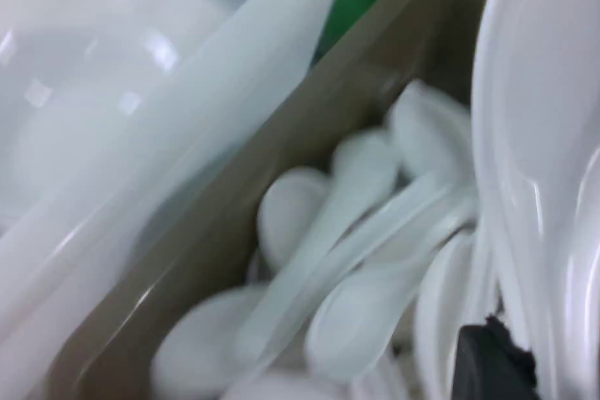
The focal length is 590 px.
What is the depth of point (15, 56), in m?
0.34
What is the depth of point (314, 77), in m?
0.29
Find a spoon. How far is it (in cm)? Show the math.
Pixel: (299, 190)
Endpoints: (261, 252), (312, 168)
Apparent span = √((312 − 261)² + (252 − 168)²) = 98 px
True span ≈ 4.9 cm
Depth = focal length × true span / apparent span = 590 × 4.9 / 98 = 29.5 cm
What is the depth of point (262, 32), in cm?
23.1
